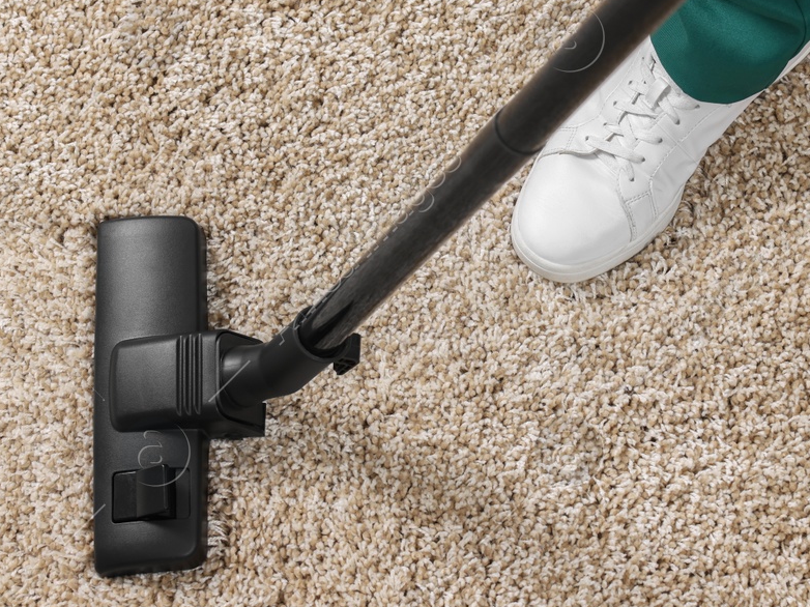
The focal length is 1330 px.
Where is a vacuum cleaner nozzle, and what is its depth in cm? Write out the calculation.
Pixel: (172, 392)
Edges: (155, 568), (189, 220)
Size in pixels = sqrt((189 - 155)**2 + (568 - 220)**2) = 350 px
True size ~ 24.9 cm
Distance from the camera = focal length * true size / size in pixels = 1330 * 24.9 / 350 = 94.6 cm
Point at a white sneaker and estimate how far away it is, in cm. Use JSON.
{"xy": [618, 170], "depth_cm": 98.9}
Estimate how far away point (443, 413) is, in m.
0.994
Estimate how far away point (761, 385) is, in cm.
99.3
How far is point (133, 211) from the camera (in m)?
1.038
